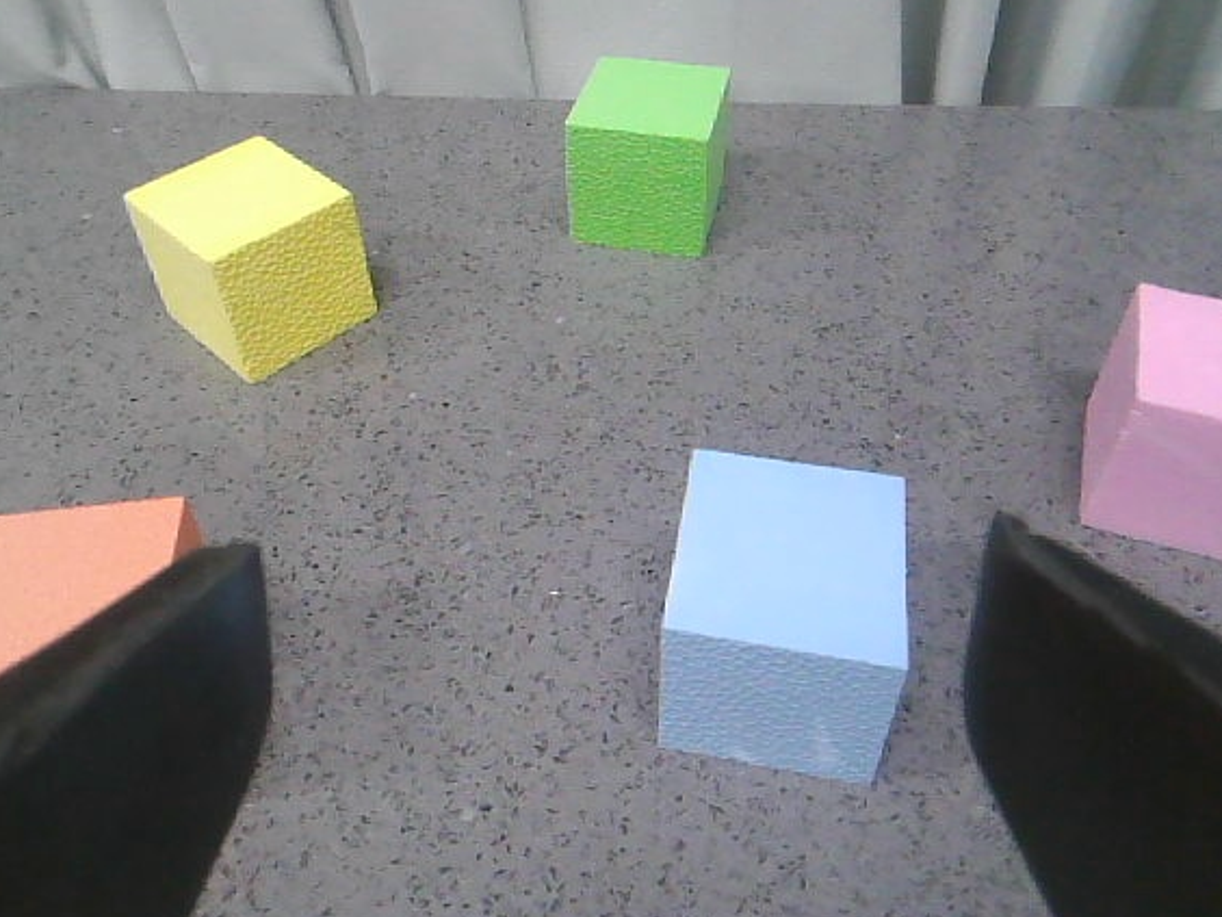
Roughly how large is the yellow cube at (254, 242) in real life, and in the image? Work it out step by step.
True size ≈ 8.5 cm
Edges: (216, 155), (305, 355)
Size in pixels = √((305 - 216)² + (355 - 155)²) = 219 px
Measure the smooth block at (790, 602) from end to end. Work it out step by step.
True size ≈ 8.3 cm
Edges: (768, 763), (810, 464)
Size in pixels = √((810 - 768)² + (763 - 464)²) = 302 px
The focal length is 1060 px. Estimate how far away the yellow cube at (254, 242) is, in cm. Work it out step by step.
Depth = focal length · true size / size in pixels = 1060 · 8.5 / 219 = 41.1 cm
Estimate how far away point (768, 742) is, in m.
0.290
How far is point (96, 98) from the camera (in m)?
0.580
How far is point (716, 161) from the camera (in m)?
0.470
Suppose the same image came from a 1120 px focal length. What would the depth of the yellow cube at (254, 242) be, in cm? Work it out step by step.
Depth = focal length · true size / size in pixels = 1120 · 8.5 / 219 = 43.5 cm
